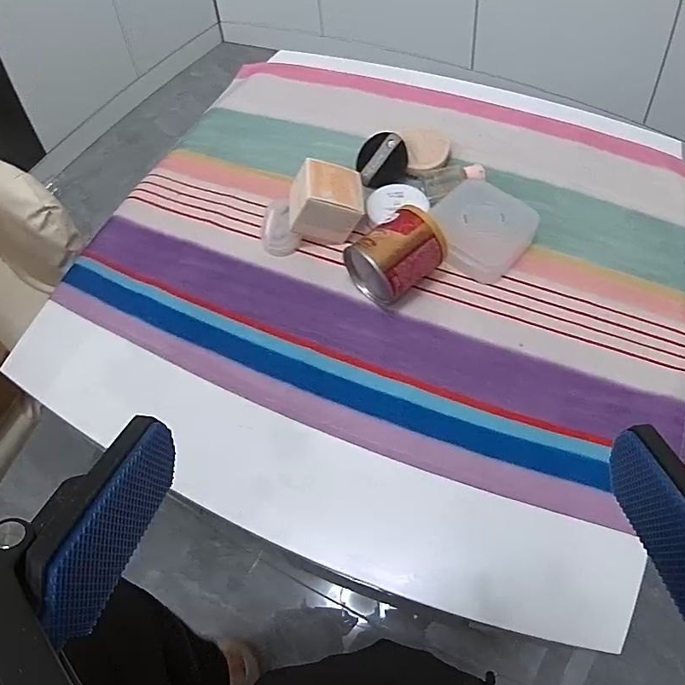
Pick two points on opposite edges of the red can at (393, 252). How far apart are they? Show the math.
Real size ≈ 5.2 cm
Endpoints: (375, 227), (416, 284)
Size in pixels = √((416 - 375)² + (284 - 227)²) = 70 px
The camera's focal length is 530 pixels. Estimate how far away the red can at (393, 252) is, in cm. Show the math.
Distance = focal length × real size / size in pixels = 530 × 5.2 / 70 = 39.4 cm
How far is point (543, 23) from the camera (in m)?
1.10
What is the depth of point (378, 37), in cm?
136.2
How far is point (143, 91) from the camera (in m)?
1.42
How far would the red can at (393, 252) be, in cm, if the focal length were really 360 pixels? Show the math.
Distance = focal length × real size / size in pixels = 360 × 5.2 / 70 = 26.7 cm
